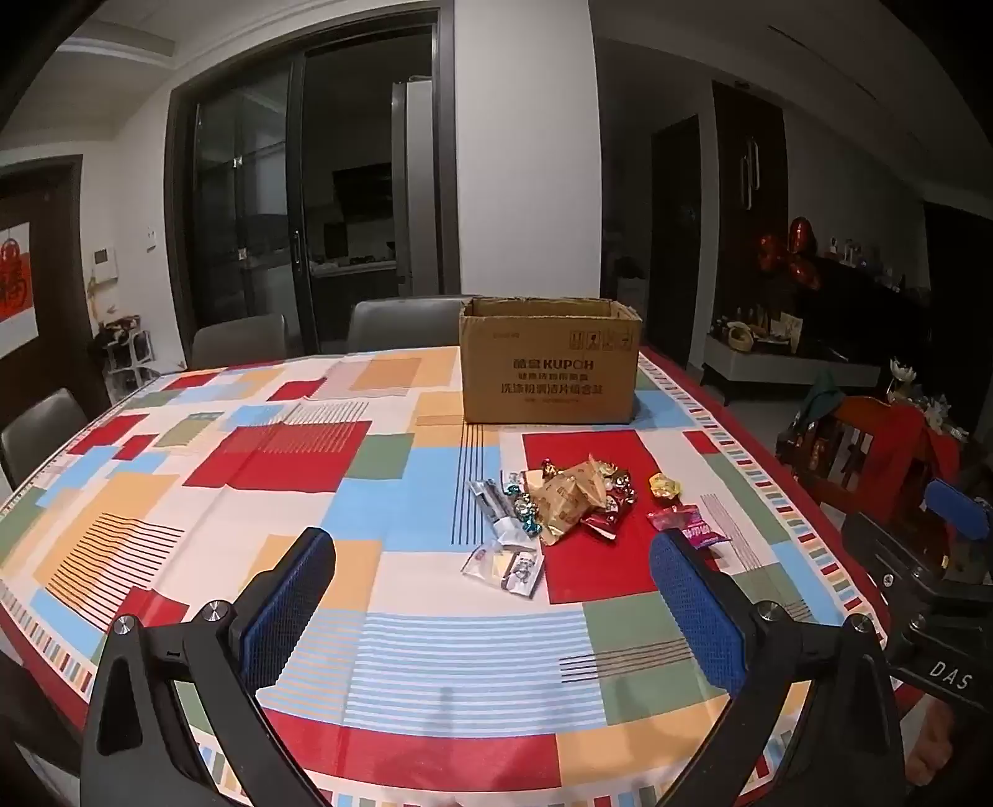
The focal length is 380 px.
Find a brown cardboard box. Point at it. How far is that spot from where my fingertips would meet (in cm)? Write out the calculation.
Where the fingertips would meet: pixel (491, 521), depth: about 13.1 cm
Brown cardboard box: pixel (535, 360), depth: about 47.8 cm
Forward = object depth - fingertip depth = 47.8 - 13.1 = 34.7 cm
Right of the fingertips: about 5.6 cm
Down from the fingertips: about -11.3 cm
Straight-line distance = sqrt(forward^2 + right^2 + down^2) = sqrt(34.7^2 + 5.6^2 + (-11.3)^2) = 36.9 cm
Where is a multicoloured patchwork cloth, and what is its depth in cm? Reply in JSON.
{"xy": [422, 682], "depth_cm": 21.0}
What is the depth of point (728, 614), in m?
0.062
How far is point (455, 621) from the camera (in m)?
0.257
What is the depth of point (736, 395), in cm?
227.2
